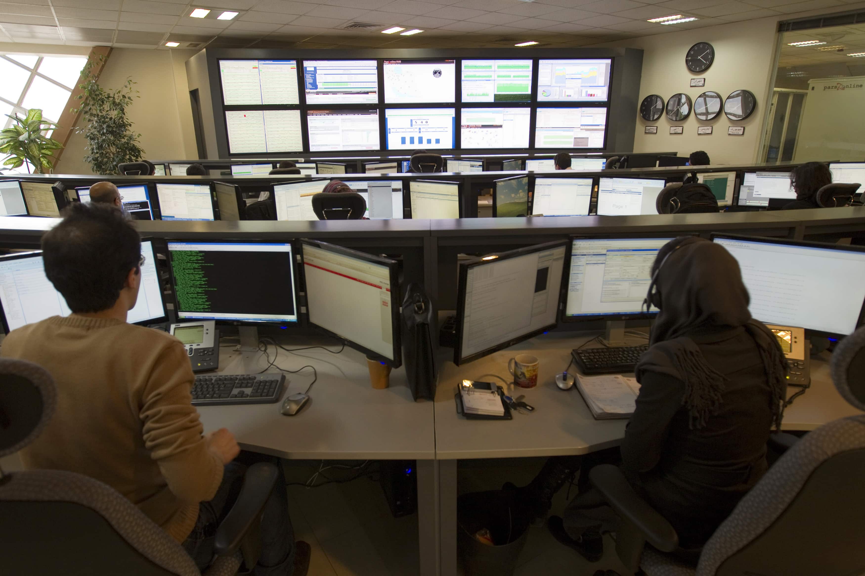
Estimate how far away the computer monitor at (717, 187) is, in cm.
405.1
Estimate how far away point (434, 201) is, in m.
3.29
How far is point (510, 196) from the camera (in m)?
3.33
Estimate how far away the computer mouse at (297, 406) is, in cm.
140.2
